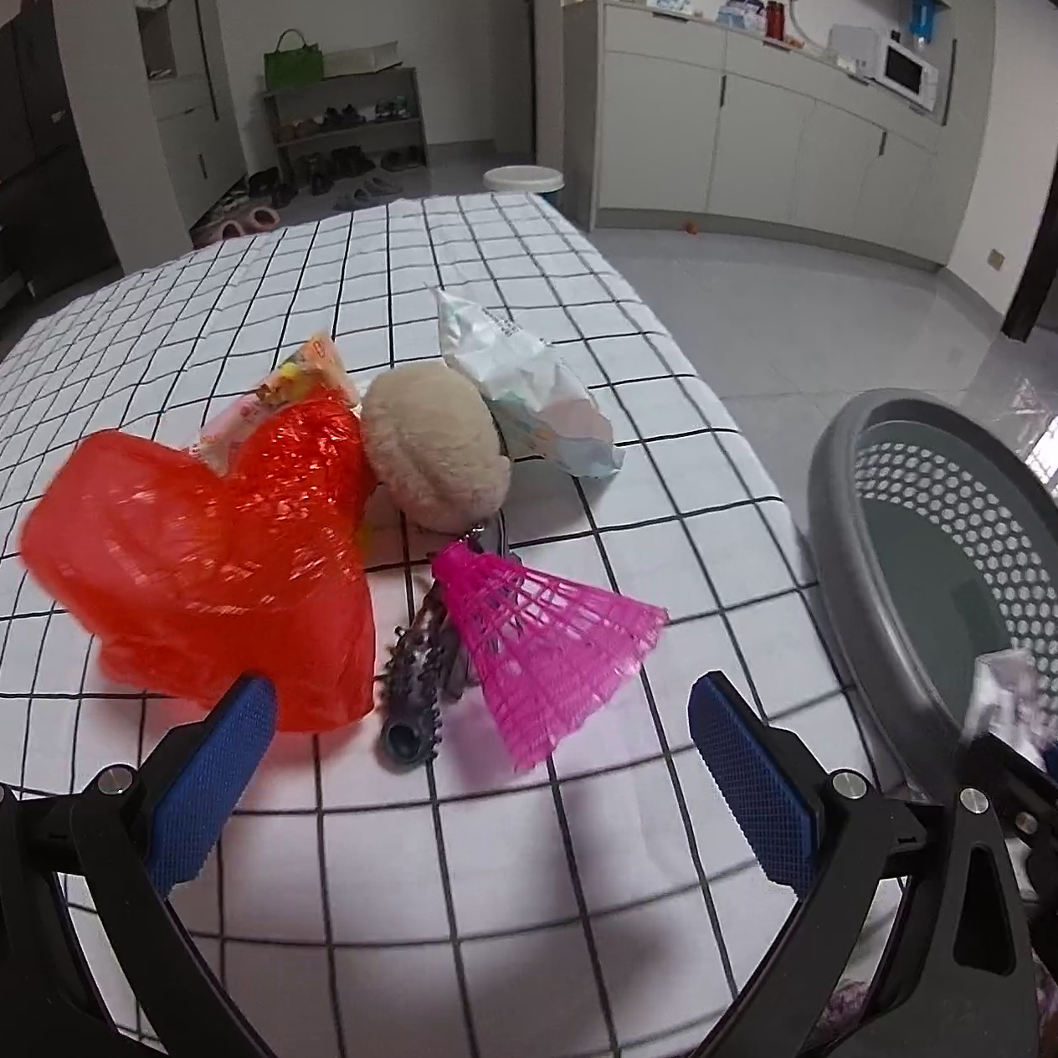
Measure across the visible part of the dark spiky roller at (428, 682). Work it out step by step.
True size ≈ 2.8 cm
Endpoints: (387, 661), (460, 699)
Size in the image = √((460 − 387)² + (699 − 661)²) = 82 px
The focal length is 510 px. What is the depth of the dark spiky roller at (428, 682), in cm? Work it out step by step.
Distance from the camera = focal length × true size / size in the image = 510 × 2.8 / 82 = 17.4 cm
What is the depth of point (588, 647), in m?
0.136
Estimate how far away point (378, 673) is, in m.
0.176
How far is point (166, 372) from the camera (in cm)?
30.9
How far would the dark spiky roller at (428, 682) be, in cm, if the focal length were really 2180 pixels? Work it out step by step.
Distance from the camera = focal length × true size / size in the image = 2180 × 2.8 / 82 = 74.4 cm
